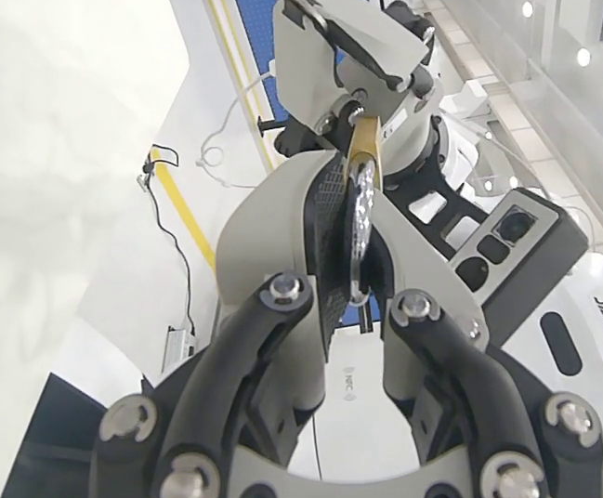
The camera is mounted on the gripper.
Measured in 3D, the distance from the spot at pixel 94,34 to the spot at pixel 559,304 is 56 cm.
From the lens, the spot at pixel 598,163 is about 513 cm away.
The estimated depth of the spot at pixel 154,160 from the camera is 197 cm.
The photo places the spot at pixel 488,373 at a depth of 8 cm.
When the spot at pixel 94,34 and the spot at pixel 207,94 are compared by distance to the camera, the closer is the spot at pixel 94,34.
In camera coordinates, the spot at pixel 36,176 has a depth of 36 cm.
Measured from the camera, the spot at pixel 559,304 is 45 cm away.
Going straight from the spot at pixel 36,176 to the spot at pixel 598,163 covers 630 cm.
